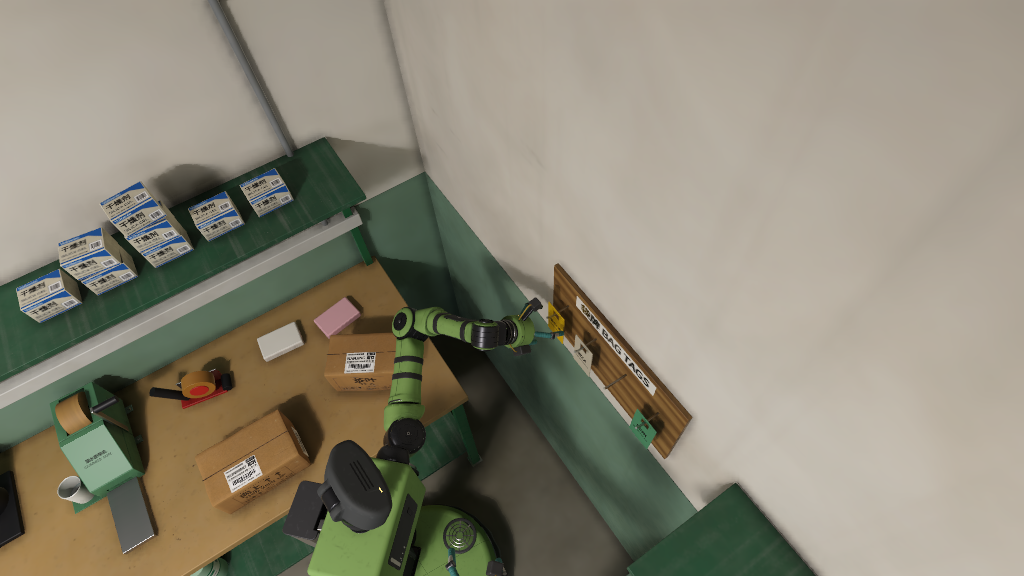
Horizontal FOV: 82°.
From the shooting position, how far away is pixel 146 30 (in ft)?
4.54

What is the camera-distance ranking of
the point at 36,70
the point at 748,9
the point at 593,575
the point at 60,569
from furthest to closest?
the point at 593,575 → the point at 60,569 → the point at 36,70 → the point at 748,9

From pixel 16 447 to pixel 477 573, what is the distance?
5.611ft

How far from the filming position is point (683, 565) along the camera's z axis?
3.868 feet

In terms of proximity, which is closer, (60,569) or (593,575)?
(60,569)

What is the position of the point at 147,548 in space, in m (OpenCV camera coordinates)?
(-1.147, 0.820, 1.859)

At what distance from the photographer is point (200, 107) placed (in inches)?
62.50

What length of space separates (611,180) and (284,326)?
1588 millimetres

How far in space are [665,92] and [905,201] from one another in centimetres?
34.8

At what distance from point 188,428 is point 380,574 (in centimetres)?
115.4

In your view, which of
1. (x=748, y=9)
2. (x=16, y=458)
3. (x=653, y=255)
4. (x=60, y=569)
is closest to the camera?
(x=748, y=9)

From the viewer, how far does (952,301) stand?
1.989ft

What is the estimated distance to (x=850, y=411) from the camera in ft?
2.72

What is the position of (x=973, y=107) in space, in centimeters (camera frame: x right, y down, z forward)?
(38.9, -15.2, 49.8)

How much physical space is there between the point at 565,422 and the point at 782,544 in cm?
119.6

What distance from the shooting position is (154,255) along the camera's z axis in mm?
1596

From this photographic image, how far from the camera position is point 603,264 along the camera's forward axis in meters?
1.29

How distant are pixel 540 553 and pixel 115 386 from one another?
1808 millimetres

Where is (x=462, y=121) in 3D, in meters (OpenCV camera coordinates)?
(-0.135, -0.453, 1.607)

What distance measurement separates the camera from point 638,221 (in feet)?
3.51

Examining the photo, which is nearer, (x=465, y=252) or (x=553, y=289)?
(x=553, y=289)

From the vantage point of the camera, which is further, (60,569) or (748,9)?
(60,569)

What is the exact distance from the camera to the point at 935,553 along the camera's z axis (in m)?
0.83
